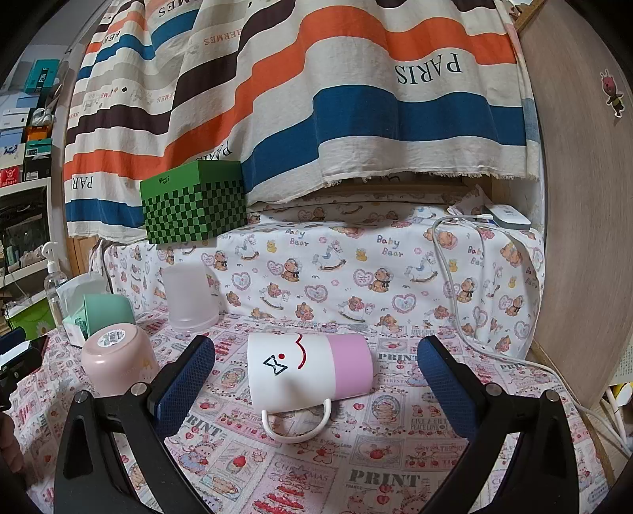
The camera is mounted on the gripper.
closer to camera (the point at <178, 259> vs the point at <231, 440>) - The point at <231, 440>
closer to camera (the point at <478, 198> vs the point at <476, 350>) - The point at <476, 350>
closer to camera (the point at <329, 299> vs the point at <472, 160>) - The point at <472, 160>
distance between the point at <231, 440> and the point at <374, 217> - 0.39 m
